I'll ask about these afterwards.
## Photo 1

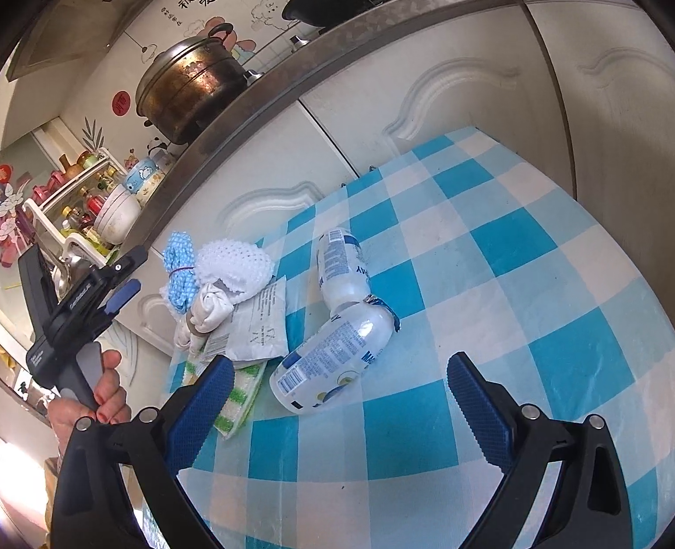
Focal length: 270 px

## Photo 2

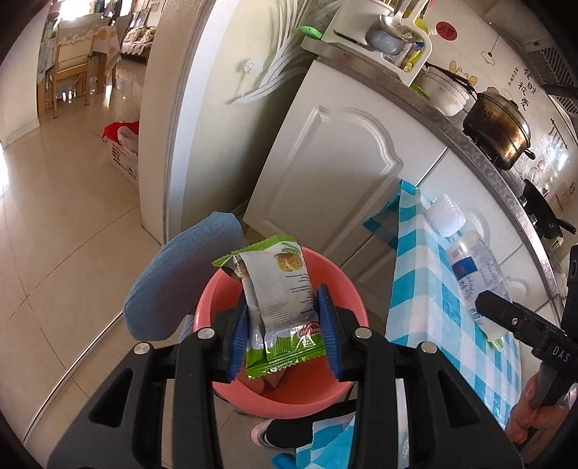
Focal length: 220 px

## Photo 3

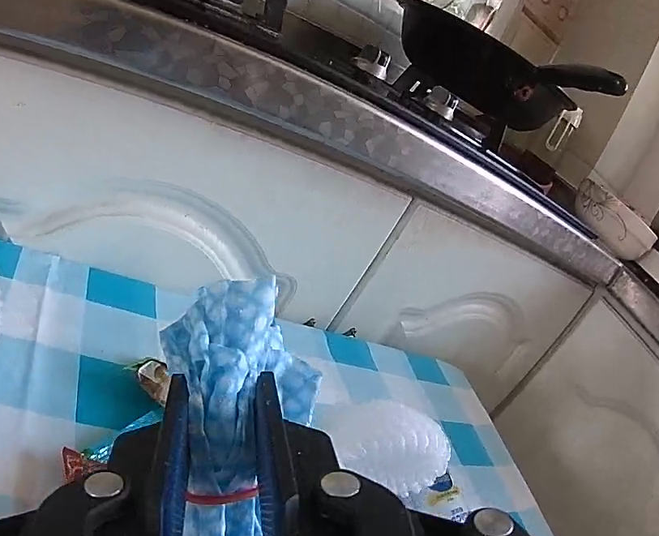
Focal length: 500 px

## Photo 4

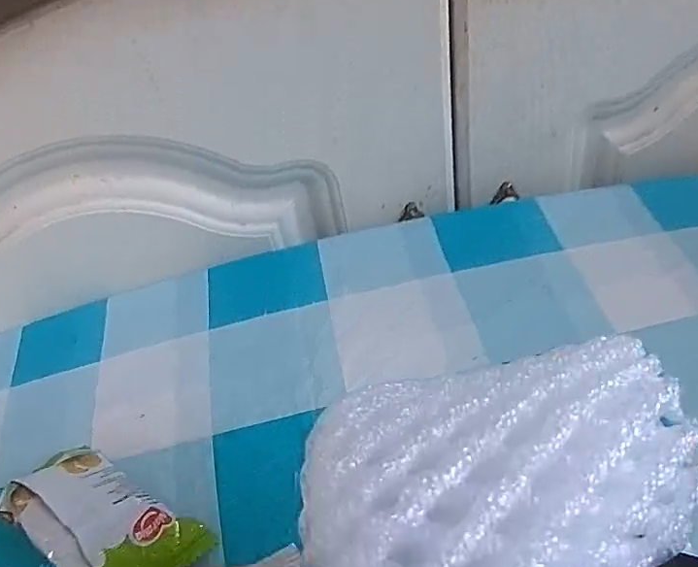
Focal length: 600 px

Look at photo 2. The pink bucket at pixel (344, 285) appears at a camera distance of 30.6cm.
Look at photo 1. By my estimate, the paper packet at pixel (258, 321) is 25.1cm from the camera.
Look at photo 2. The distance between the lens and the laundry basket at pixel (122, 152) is 78.2cm.
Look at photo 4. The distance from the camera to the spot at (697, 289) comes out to 23.9cm.
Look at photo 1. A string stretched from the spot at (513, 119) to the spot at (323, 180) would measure 34.1cm.
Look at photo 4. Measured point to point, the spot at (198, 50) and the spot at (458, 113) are 12.6cm apart.
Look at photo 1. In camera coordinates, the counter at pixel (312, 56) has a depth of 25.9cm.
